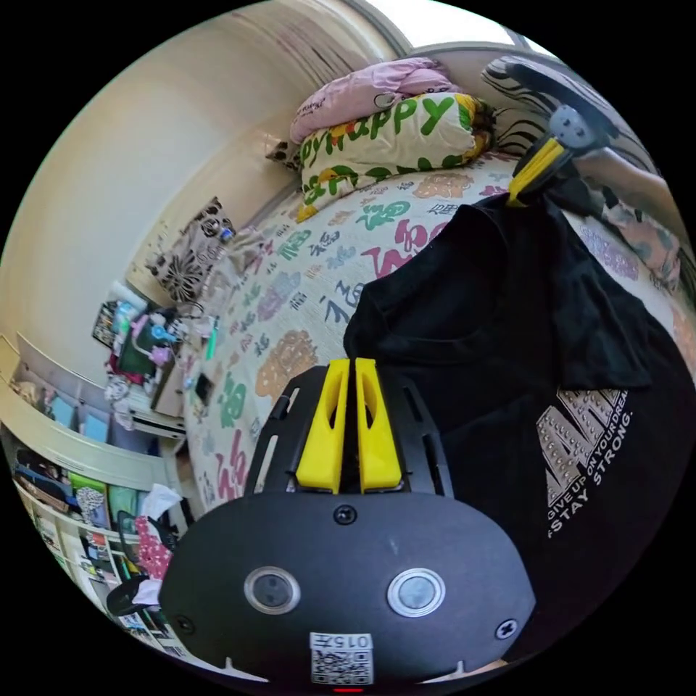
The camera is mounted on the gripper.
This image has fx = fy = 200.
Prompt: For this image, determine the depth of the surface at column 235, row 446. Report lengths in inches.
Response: 21.3in

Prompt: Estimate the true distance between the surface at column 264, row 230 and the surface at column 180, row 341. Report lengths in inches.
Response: 40.7in

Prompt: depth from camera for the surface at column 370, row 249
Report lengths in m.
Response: 0.557m

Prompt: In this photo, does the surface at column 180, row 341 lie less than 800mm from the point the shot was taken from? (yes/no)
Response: No

